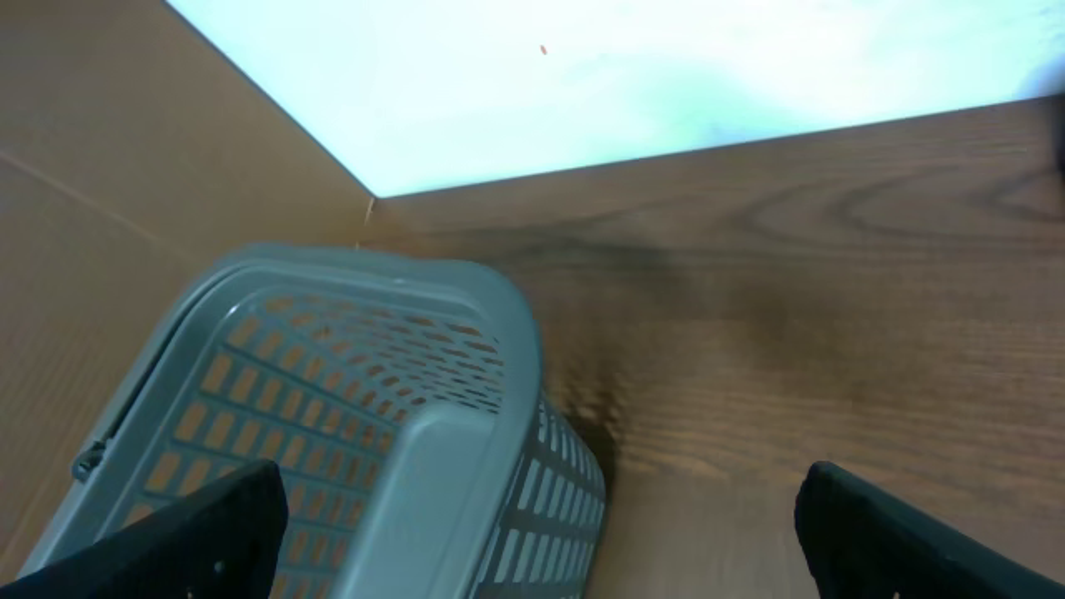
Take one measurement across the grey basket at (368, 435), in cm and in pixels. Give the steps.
True span: about 31.4 cm
Edge pixels: (107, 409), (580, 443)
Span in the image = sqrt((580 - 107)^2 + (443 - 409)^2) = 474 px
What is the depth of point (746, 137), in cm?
57.8
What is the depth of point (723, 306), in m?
0.507
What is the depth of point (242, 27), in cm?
56.6
